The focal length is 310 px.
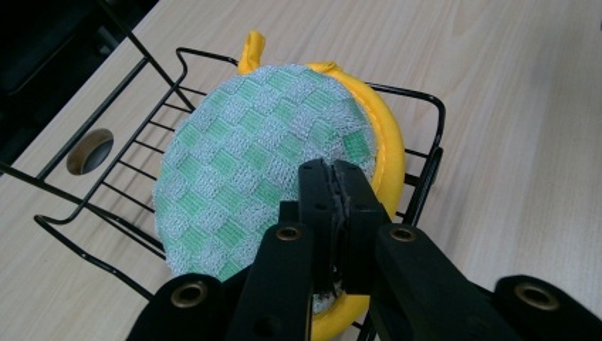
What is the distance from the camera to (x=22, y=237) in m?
0.248

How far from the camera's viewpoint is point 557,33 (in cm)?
20.9

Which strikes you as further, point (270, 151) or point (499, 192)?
point (499, 192)

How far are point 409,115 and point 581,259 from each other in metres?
0.117

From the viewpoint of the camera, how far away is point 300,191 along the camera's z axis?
9.1 centimetres

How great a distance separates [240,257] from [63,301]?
0.180 m

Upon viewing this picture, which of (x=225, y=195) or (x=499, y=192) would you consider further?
(x=499, y=192)

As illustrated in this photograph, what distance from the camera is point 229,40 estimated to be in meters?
0.299

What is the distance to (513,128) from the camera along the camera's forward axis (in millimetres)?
185

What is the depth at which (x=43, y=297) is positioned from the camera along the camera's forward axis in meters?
0.215

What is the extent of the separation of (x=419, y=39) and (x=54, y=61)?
3.588ft

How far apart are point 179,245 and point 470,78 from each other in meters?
0.207

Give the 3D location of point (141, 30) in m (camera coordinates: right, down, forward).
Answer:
(-0.185, -0.162, 0.353)

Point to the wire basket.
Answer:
(428, 171)

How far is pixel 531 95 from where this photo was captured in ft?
0.629

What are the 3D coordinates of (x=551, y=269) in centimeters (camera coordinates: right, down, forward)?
(12.1, 4.8, 14.8)

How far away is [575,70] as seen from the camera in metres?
0.193

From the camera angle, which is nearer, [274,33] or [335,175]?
[335,175]
